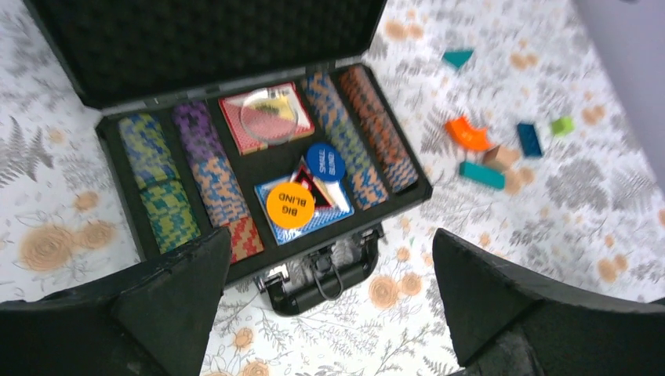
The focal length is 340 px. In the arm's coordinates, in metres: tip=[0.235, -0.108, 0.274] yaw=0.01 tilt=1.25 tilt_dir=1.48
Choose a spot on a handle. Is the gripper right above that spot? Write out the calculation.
Handle: at (299, 301)
Where the gripper would land: (266, 281)
Offset right in the picture ≈ 0.040 m
Offset up in the picture ≈ -0.017 m
Picture right, in the arm's axes = (cos(yaw), sin(yaw)) = (cos(0.01), sin(0.01)) = (1.000, 0.010)
Picture up, in the arm's axes = (-sin(yaw), cos(yaw)) = (-0.010, 1.000)
Move = offset right × picture right + offset up × picture up = 0.040 × (1.000, 0.010) + (-0.017) × (-0.010, 1.000) = (0.040, -0.017) m
Target = tip + move = (0.235, -0.108) + (0.040, -0.017) = (0.275, -0.125) m
Distance to move = √(0.040² + (-0.017)²) = 0.043 m
Lined up (within 0.02 m)? 0.043 ≥ 0.02, so no
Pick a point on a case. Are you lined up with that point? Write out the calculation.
Case: at (155, 56)
Where the gripper would land: (266, 281)
Offset right in the picture ≈ -0.131 m
Offset up in the picture ≈ 0.205 m
Picture right, in the arm's axes = (cos(yaw), sin(yaw)) = (cos(0.01), sin(0.01)) = (1.000, 0.010)
Picture up, in the arm's axes = (-sin(yaw), cos(yaw)) = (-0.010, 1.000)
Move = offset right × picture right + offset up × picture up = -0.131 × (1.000, 0.010) + 0.205 × (-0.010, 1.000) = (-0.133, 0.204) m
Target = tip + move = (0.235, -0.108) + (-0.133, 0.204) = (0.102, 0.096) m
Distance to move = √((-0.133)² + 0.204²) = 0.244 m
Lined up (within 0.02 m)? 0.244 ≥ 0.02, so no
